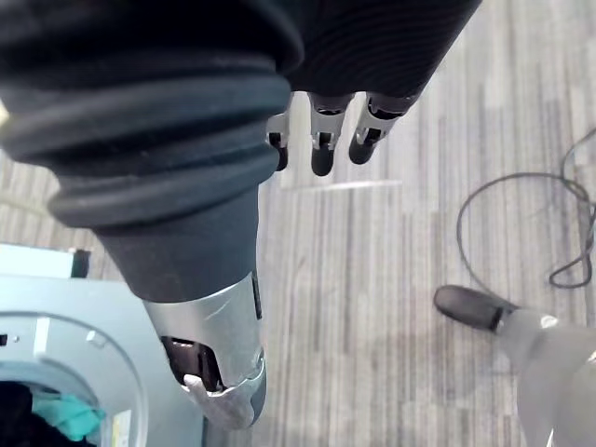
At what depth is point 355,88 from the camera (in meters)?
0.08

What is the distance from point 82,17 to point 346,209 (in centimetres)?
70.0

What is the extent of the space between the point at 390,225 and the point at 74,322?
2.103 feet

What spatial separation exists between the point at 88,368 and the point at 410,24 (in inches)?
23.27

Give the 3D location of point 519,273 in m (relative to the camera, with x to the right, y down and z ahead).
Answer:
(0.458, 0.080, 0.556)

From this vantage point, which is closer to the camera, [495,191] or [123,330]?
[123,330]

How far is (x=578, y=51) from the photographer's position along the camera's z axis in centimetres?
58.9

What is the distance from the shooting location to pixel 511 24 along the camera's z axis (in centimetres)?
65.2

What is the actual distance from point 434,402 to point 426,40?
2.251 feet

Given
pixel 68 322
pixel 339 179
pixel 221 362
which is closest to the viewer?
pixel 221 362

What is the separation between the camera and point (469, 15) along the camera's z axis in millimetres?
63

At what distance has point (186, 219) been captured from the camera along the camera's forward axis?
5.4 cm

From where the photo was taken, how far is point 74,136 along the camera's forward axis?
4.2 centimetres

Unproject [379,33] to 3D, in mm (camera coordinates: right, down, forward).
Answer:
(20, -44, 61)

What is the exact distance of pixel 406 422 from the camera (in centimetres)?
57.7

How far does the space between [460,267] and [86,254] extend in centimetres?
110.4

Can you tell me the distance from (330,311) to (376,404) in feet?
0.71

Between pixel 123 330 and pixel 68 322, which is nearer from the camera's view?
pixel 68 322

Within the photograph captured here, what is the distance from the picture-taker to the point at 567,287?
20.56 inches

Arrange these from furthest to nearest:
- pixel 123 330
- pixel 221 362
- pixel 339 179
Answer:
pixel 339 179 > pixel 123 330 > pixel 221 362

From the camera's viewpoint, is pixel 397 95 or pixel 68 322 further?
pixel 68 322

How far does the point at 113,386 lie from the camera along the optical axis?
1.598 feet

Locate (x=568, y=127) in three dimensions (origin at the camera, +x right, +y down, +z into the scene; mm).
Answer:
(581, -221, 572)
